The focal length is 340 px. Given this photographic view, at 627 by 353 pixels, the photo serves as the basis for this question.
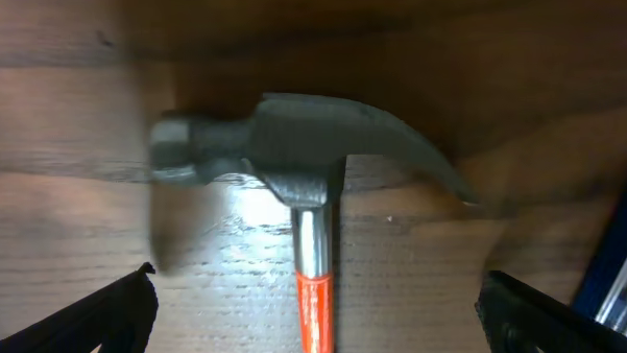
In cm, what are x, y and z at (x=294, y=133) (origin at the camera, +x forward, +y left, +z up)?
(6.8, 0.4, 0.9)

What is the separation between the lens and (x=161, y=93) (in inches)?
3.00

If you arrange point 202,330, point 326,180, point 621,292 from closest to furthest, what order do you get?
point 326,180 → point 621,292 → point 202,330

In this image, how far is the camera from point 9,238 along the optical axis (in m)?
0.100

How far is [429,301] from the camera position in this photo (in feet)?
0.345

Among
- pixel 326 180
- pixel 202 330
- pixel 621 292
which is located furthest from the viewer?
pixel 202 330

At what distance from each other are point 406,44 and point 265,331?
99 mm

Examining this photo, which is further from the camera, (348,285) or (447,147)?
(348,285)

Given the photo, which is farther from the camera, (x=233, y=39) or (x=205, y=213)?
(x=205, y=213)

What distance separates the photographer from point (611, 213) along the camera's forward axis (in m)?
0.087

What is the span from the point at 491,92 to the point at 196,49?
2.52 inches

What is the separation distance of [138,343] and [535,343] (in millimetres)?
95

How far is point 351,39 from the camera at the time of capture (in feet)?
0.226

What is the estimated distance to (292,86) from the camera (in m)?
0.074

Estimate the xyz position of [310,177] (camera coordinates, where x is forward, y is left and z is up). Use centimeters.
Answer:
(7.0, 0.1, 0.0)

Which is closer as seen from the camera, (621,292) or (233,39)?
(233,39)

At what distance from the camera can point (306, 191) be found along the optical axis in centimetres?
7.1

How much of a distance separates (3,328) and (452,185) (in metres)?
0.160

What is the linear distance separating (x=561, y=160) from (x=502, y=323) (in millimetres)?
42

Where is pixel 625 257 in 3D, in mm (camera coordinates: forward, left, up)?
(85, -79, -20)

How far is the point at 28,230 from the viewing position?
3.86 inches

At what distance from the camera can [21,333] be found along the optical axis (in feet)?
0.204
